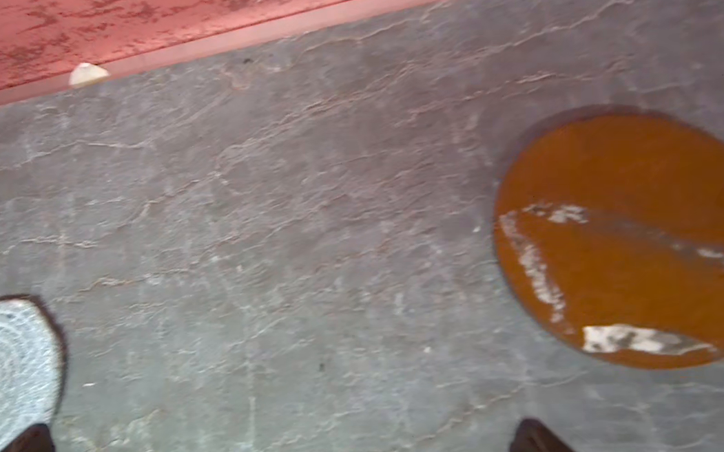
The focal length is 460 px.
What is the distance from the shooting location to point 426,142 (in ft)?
0.891

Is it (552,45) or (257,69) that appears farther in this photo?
(257,69)

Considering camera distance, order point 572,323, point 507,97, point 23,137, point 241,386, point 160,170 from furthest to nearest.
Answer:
point 23,137, point 160,170, point 507,97, point 241,386, point 572,323

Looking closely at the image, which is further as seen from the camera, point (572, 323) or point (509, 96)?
point (509, 96)

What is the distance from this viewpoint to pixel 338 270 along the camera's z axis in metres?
0.257

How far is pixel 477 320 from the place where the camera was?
24.2cm

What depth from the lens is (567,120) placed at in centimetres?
26.4

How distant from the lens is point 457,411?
9.13 inches

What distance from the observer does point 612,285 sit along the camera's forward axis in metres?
0.227

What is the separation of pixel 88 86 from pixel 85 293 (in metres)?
0.161

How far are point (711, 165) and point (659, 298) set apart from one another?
0.063 meters

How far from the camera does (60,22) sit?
0.312 metres

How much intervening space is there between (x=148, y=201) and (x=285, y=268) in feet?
0.359

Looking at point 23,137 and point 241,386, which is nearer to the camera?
point 241,386

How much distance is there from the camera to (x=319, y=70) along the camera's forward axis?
0.979 feet

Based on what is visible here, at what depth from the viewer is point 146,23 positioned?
0.325 meters

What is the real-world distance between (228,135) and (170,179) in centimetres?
4.8

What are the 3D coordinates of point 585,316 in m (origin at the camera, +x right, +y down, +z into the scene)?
(0.093, 0.035, 0.226)

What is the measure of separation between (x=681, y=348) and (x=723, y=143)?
9.7cm

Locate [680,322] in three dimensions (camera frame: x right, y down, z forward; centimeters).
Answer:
(12.6, 3.5, 22.0)

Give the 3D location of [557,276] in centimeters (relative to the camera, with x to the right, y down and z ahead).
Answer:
(8.5, 2.0, 23.2)

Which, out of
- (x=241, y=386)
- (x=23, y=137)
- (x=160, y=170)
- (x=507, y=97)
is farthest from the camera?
(x=23, y=137)

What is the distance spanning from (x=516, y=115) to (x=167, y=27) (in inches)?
10.10
